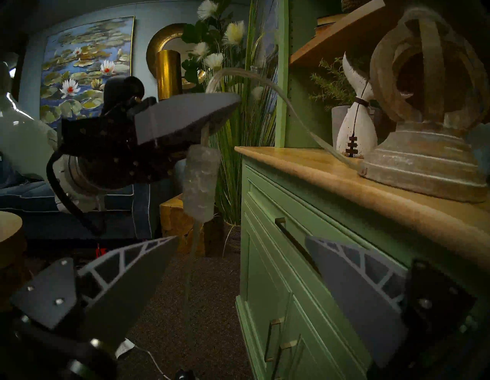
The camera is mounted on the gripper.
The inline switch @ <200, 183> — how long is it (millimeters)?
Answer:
60 mm
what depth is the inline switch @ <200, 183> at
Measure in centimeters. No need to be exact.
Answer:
14 cm
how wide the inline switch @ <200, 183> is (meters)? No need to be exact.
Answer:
0.03 m
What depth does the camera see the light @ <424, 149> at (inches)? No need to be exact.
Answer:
5 in
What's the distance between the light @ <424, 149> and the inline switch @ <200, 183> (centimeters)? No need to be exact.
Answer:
19 cm
